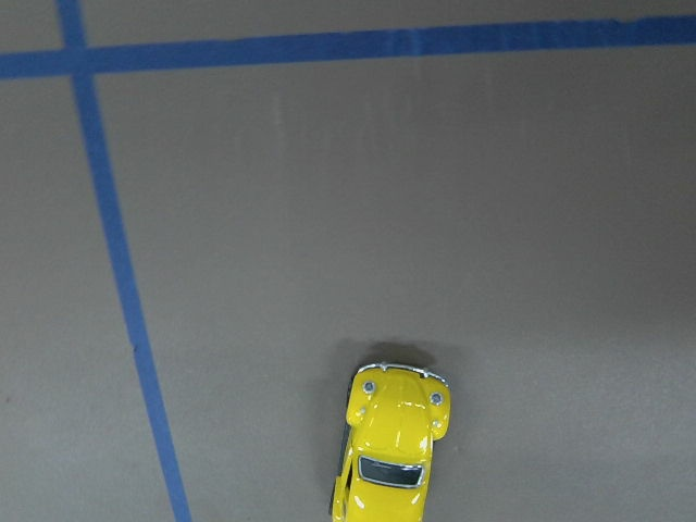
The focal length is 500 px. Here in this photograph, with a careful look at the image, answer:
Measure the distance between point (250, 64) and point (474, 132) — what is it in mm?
96

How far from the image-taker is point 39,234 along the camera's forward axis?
23.8cm

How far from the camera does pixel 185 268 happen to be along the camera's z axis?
0.788ft

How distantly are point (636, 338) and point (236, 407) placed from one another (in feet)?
0.66

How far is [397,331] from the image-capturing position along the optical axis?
9.63 inches

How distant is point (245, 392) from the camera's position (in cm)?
26.4

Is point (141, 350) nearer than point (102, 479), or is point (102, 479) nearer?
point (141, 350)

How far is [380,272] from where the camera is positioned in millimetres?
234

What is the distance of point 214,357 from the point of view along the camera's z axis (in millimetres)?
257

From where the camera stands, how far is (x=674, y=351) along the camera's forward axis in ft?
0.78

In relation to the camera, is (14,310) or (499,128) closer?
(499,128)

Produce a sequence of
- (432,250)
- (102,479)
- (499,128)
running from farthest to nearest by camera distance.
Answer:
(102,479)
(432,250)
(499,128)

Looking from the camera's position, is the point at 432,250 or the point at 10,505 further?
the point at 10,505

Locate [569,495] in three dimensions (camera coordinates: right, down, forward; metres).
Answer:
(0.120, 0.126, 0.273)

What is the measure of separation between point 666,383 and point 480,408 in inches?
3.53

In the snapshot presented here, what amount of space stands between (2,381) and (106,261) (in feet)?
0.33

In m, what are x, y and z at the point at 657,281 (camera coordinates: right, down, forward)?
(0.139, 0.008, 0.226)

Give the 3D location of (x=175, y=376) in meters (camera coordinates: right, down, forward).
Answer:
(-0.090, 0.059, 0.263)

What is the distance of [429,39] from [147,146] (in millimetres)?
127

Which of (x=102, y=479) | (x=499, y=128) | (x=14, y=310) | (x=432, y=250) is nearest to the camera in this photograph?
(x=499, y=128)

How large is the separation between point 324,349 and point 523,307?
9.7 cm

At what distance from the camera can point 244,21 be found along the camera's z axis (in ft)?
0.66

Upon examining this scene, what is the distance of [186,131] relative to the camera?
21.7 cm
